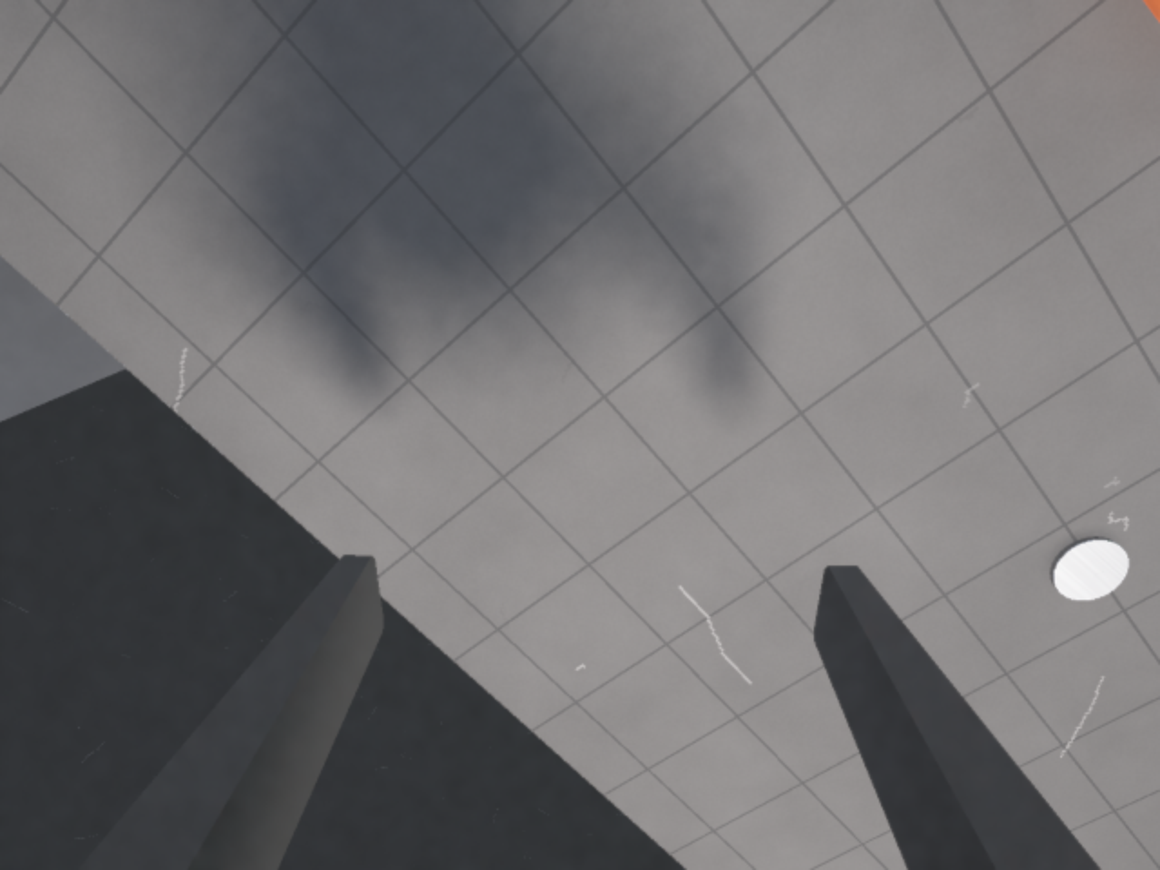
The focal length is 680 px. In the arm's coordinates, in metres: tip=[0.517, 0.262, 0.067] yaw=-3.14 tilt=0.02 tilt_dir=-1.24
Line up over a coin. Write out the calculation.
Coin: at (1088, 568)
Where the gripper would land: (600, 472)
Offset right in the picture ≈ 0.135 m
Offset up in the picture ≈ -0.025 m
Picture right, in the arm's axes = (cos(yaw), sin(yaw)) = (cos(-3.14), sin(-3.14)) = (-1.000, -0.002)
Picture up, in the arm's axes = (-sin(yaw), cos(yaw)) = (0.002, -1.000)
Move = offset right × picture right + offset up × picture up = 0.135 × (-1.000, -0.002) + (-0.025) × (0.002, -1.000) = (-0.135, 0.025) m
New position = tip + move = (0.517, 0.262) + (-0.135, 0.025) = (0.382, 0.287) m
Distance to move = √((-0.135)² + 0.025²) = 0.137 m
Lined up before moving (within 0.02 m)? 0.137 ≥ 0.02, so no
